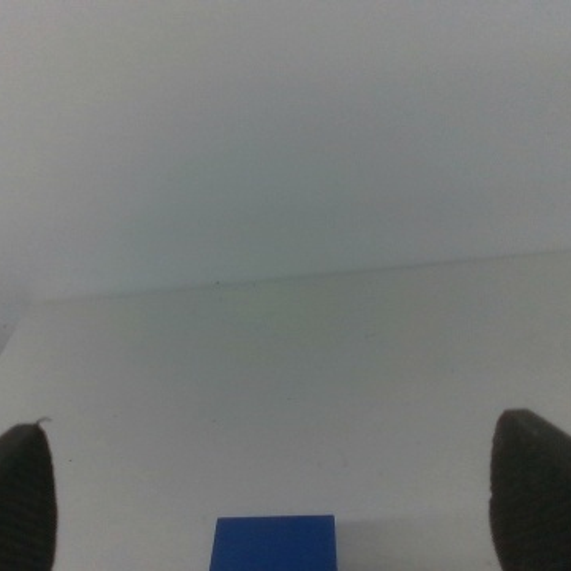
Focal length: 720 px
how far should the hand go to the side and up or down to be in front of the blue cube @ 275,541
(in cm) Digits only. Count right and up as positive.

(+0.7, -13.0)

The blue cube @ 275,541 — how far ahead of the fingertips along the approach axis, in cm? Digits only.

13.6

